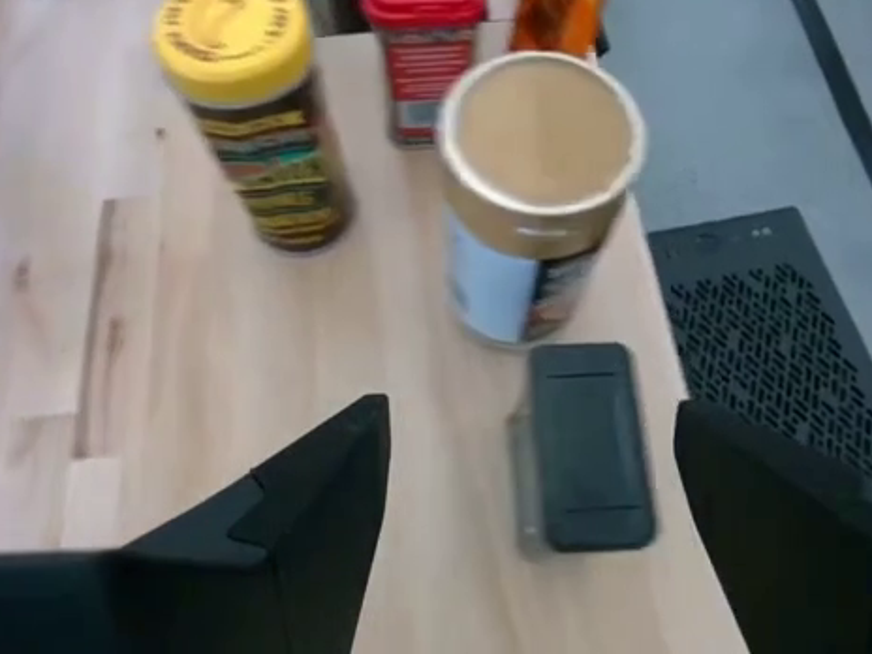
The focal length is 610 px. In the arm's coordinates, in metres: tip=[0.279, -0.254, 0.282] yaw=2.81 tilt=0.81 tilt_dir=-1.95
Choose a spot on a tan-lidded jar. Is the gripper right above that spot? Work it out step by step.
Tan-lidded jar: pixel (536, 183)
Where the gripper would land: (486, 523)
Error right in the image ≈ 0.006 m
Error up in the image ≈ 0.075 m
Image right, in the arm's axes = (cos(yaw), sin(yaw)) = (cos(2.81), sin(2.81)) = (-0.946, 0.326)
Image up, in the arm's axes = (-sin(yaw), cos(yaw)) = (-0.326, -0.946)
Move = error right · image right + error up · image up = 0.006 · (-0.946, 0.326) + 0.075 · (-0.326, -0.946) = (-0.030, -0.069) m
Target = tip + move = (0.279, -0.254) + (-0.030, -0.069) = (0.249, -0.323) m
Distance to move = √((-0.030)² + (-0.069)²) = 0.075 m
Lined up (within 0.02 m)? 0.075 ≥ 0.02, so no
